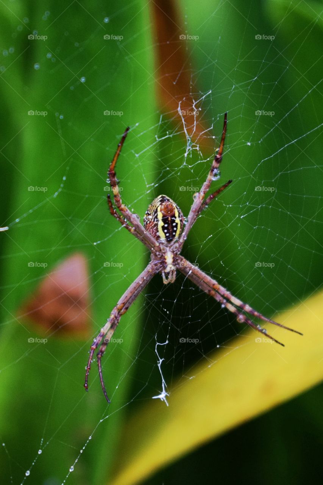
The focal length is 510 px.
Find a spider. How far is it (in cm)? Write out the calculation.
Pixel: (169, 254)
Edge pixels: (109, 402), (225, 113)
Apparent size = √((225 - 109)² + (402 - 113)²) = 311 px
Real size ≈ 4.8 cm
Depth = focal length × real size / apparent size = 510 × 4.8 / 311 = 7.9 cm
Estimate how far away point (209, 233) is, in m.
0.075
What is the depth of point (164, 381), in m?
0.082
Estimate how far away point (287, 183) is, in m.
0.078
